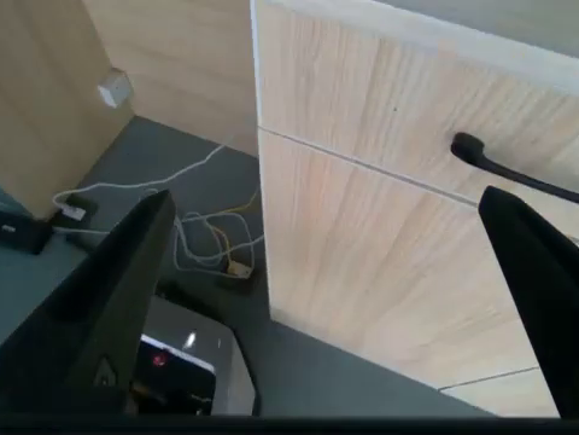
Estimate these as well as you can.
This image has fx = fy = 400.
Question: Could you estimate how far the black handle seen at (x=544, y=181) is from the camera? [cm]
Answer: approx. 32.1 cm

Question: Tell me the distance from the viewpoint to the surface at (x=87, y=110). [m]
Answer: approx. 1.291 m

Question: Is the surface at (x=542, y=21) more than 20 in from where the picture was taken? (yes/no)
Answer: no

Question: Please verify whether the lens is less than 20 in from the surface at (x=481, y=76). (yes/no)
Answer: yes

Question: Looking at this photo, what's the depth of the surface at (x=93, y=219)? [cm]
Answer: approx. 134.0 cm

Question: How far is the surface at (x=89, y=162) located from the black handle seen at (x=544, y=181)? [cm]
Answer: approx. 142.0 cm

